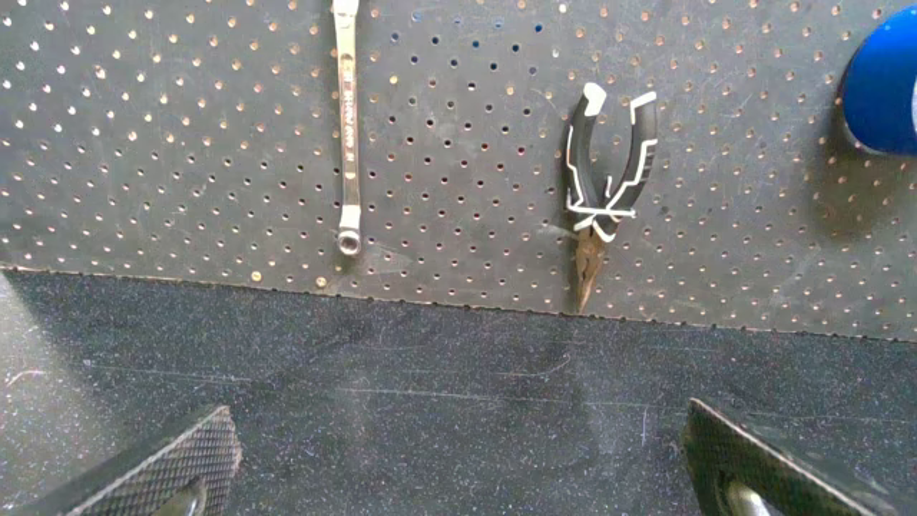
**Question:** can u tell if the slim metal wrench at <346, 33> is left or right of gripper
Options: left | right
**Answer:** left

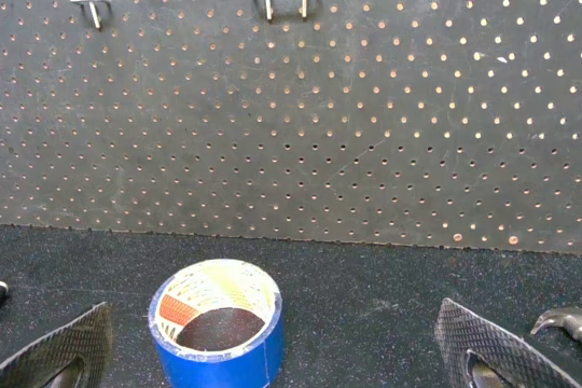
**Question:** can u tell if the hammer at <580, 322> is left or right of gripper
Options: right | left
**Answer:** right

